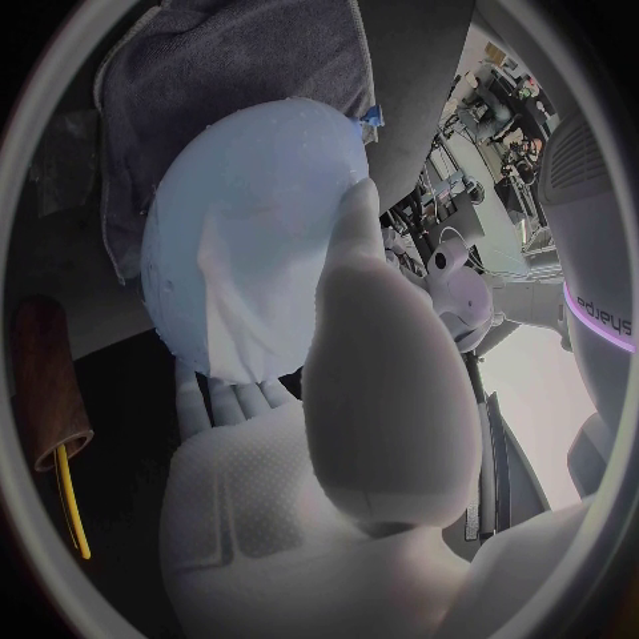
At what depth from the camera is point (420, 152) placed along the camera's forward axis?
0.304m

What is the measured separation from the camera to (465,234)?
39.24 inches

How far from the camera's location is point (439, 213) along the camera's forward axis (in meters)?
1.065

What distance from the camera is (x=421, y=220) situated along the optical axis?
0.648 m

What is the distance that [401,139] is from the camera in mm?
240

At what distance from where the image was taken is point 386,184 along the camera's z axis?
0.388 metres

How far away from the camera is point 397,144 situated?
0.251 meters

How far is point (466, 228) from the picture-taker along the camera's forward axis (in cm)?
98.3
